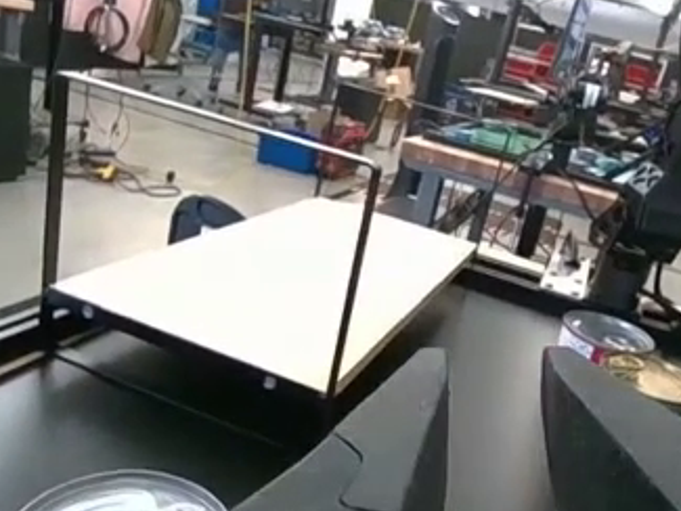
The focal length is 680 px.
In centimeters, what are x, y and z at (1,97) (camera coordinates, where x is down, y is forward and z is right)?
(-70.1, 325.8, -148.6)

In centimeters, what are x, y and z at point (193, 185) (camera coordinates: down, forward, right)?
(-34.9, 353.2, -71.3)

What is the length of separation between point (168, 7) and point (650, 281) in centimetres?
381.4

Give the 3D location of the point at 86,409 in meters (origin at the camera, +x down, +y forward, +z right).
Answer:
(0.089, 0.414, -0.144)

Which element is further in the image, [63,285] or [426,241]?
[426,241]

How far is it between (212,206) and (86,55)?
11.773ft

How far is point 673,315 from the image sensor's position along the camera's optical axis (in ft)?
2.293

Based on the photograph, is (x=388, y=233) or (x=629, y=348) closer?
(x=629, y=348)

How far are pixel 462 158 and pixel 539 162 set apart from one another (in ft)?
0.687

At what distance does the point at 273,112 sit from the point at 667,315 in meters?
3.697

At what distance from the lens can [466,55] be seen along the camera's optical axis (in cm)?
321.8

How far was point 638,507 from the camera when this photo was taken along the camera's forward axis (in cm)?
6.3

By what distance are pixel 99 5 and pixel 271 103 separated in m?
1.045

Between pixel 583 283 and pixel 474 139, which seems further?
pixel 474 139

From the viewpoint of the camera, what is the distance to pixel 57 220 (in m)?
0.454

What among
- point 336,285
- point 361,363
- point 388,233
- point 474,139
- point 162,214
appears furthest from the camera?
point 162,214

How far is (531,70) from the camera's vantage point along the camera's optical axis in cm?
324.3

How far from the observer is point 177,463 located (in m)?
0.379

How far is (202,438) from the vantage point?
40.6 centimetres

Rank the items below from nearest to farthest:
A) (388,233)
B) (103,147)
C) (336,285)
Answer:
1. (336,285)
2. (388,233)
3. (103,147)

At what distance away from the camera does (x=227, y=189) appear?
3560mm

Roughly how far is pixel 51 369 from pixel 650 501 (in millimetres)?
443

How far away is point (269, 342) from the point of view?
432 millimetres
